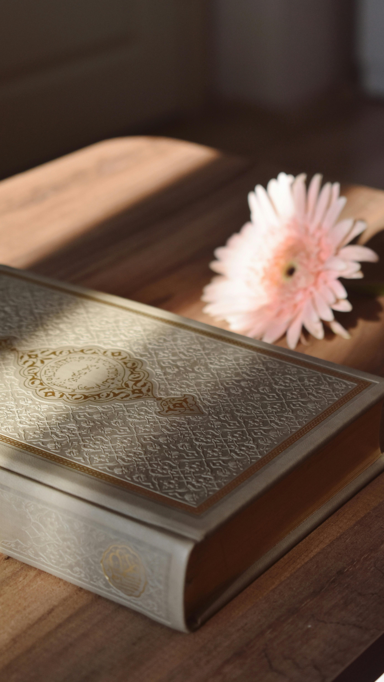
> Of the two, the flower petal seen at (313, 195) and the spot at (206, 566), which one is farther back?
The more distant is the flower petal seen at (313, 195).
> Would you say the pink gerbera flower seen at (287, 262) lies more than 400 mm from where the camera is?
Yep
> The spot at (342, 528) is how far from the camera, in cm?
Looks like 50.7 cm.
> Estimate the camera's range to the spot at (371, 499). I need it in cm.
Looks like 52.2 cm.
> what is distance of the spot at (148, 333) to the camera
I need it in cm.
Somewhere near 56.9 cm.
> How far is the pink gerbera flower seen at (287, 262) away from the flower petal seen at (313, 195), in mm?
Around 38 mm, point to point.
